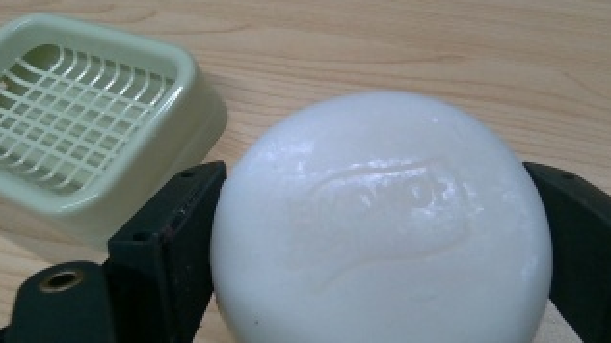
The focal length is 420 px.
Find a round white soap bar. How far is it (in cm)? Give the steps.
Location: (380, 234)
Endpoints: (212, 248), (550, 248)
Size in pixels = 550 - 212 = 338 px
True size ≈ 6.0 cm
Distance from the camera = focal length · true size / size in pixels = 420 · 6.0 / 338 = 7.5 cm
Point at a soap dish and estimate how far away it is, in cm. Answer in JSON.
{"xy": [78, 110], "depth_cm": 19.6}
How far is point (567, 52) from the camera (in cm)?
18.7
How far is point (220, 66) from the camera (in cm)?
21.5
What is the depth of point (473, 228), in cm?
7.2
